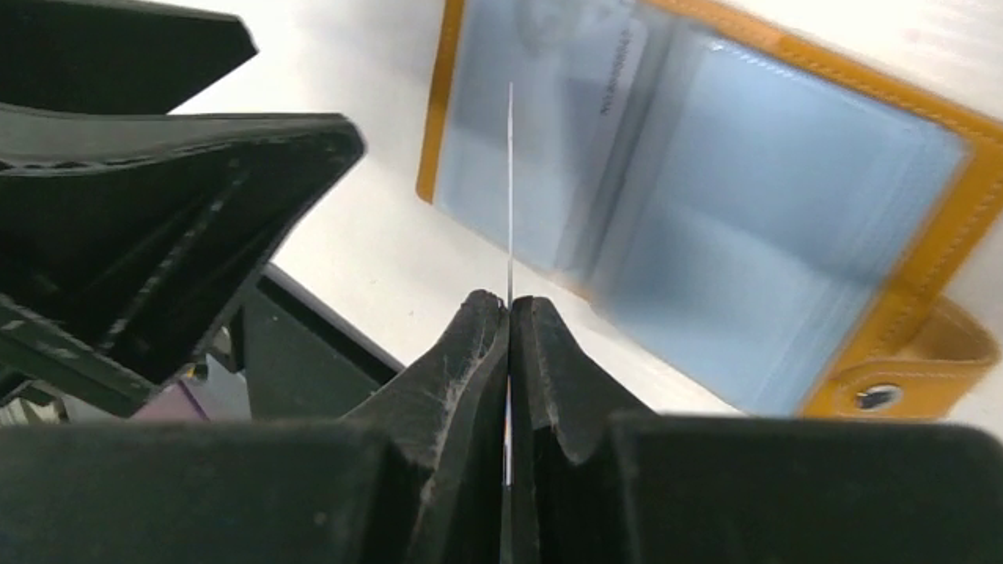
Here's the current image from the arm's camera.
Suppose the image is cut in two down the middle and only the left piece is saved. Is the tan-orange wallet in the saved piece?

No.

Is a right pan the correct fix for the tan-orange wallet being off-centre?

Yes.

